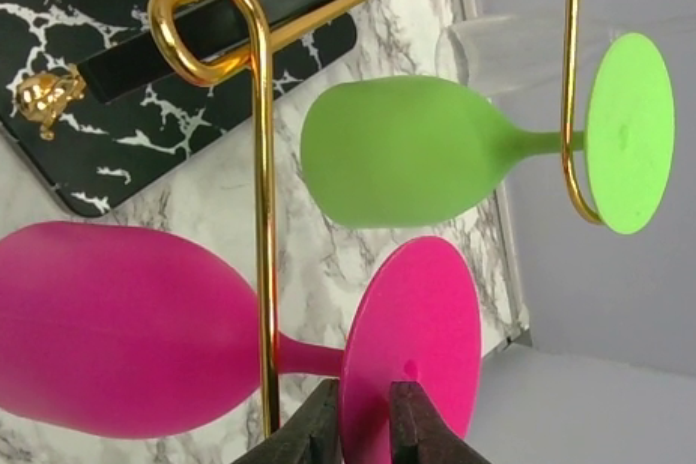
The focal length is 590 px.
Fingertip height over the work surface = 29.3cm
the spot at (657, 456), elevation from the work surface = 20.9cm
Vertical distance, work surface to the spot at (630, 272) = 13.3cm
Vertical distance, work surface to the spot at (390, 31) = 0.0cm
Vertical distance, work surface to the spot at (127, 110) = 2.0cm
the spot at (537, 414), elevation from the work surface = 7.5cm
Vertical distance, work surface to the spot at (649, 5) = 16.8cm
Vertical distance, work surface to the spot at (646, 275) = 15.0cm
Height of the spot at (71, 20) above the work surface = 1.9cm
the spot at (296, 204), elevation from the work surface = 0.0cm
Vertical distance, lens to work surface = 39.9cm
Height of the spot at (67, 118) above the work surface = 1.9cm
